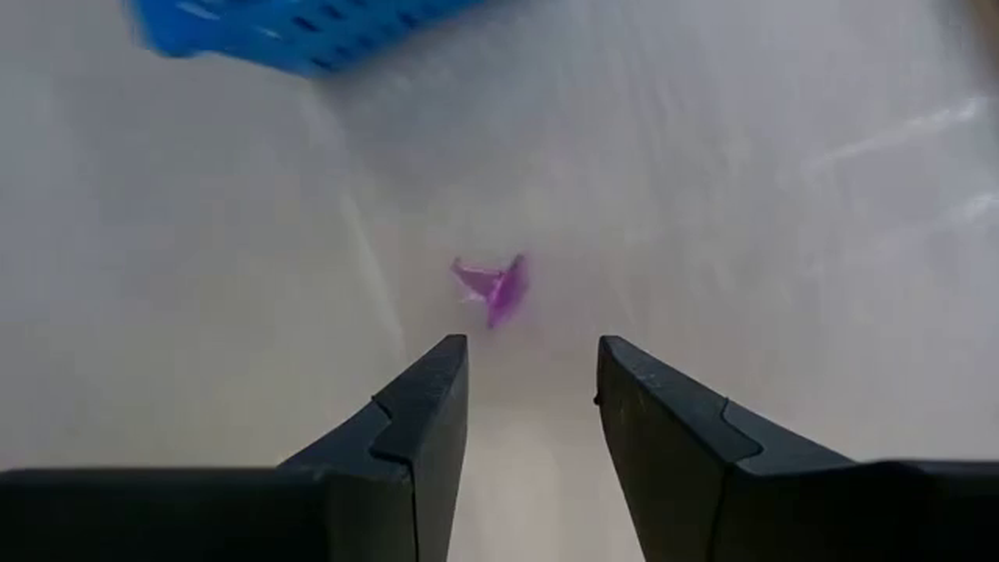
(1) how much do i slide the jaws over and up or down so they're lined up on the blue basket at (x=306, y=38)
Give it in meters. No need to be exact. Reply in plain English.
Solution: Lining the jaws up with the blue basket requires a translation of 0.06 m to the left and 0.07 m up.
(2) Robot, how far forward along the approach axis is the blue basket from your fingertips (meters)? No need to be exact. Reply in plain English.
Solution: Looking down the gripper's axis, the fingertips are behind the blue basket by 0.05 m.
